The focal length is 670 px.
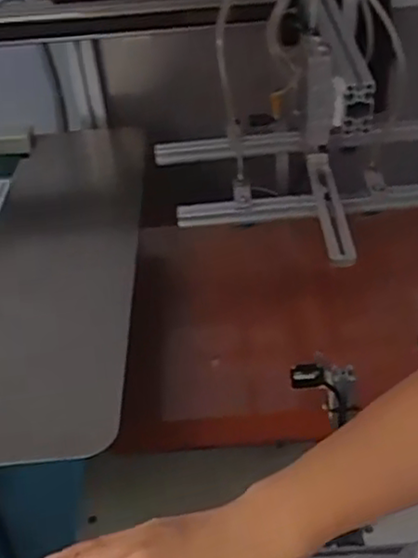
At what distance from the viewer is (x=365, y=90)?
0.712 metres

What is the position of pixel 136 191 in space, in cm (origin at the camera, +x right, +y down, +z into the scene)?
(-13.2, -15.9, 123.1)

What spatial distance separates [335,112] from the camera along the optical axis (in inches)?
29.40

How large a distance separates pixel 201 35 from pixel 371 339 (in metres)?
0.524

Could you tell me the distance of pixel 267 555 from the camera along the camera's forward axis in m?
0.377

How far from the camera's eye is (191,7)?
994mm

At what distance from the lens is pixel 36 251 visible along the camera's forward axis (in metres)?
1.173

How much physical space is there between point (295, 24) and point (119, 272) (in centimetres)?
54.2

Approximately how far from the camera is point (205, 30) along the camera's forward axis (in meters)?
1.021

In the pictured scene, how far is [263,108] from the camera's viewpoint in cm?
109.7

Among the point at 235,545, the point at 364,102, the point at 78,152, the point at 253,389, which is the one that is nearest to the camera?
the point at 235,545

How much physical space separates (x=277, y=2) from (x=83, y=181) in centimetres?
44.1

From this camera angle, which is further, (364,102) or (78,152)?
(78,152)

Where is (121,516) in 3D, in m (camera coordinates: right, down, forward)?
(-0.119, 0.321, 0.900)

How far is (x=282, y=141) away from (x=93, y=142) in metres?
0.389

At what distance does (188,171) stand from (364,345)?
14.26 inches

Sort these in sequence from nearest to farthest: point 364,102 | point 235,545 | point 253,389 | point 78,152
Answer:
point 235,545 → point 364,102 → point 253,389 → point 78,152

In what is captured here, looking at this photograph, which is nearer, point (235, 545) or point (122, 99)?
point (235, 545)

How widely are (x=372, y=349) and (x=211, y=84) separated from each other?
0.526 metres

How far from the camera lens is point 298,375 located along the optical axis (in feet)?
2.080

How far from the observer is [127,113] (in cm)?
120.6

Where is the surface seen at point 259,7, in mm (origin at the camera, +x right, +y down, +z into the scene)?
(73, -388, 974)
